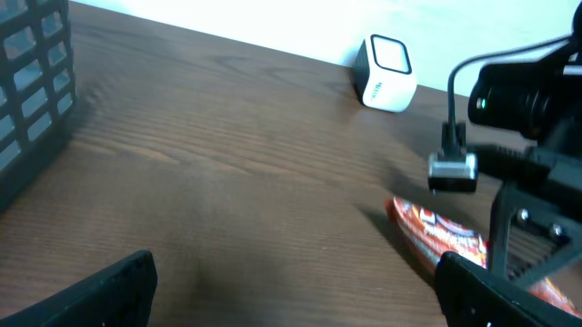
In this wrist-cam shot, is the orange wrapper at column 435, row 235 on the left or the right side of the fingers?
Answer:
right
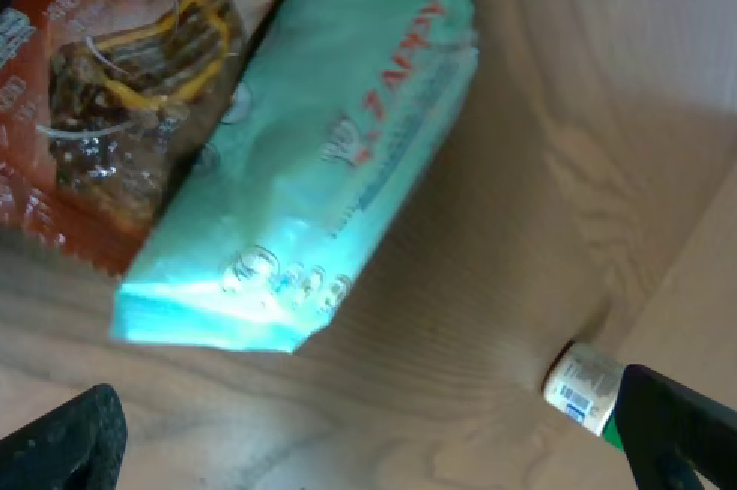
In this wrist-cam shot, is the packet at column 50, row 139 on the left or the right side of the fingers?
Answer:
left
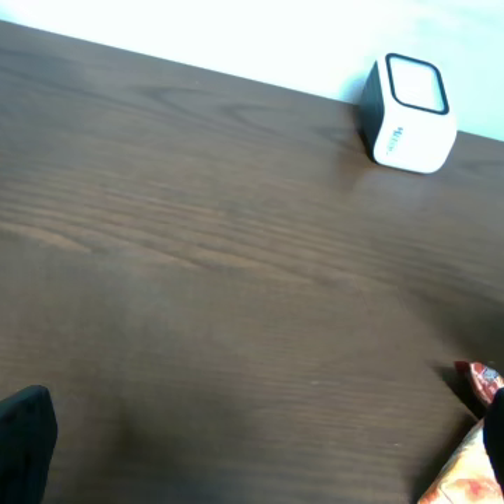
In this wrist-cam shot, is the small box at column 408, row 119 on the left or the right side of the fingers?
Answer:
right
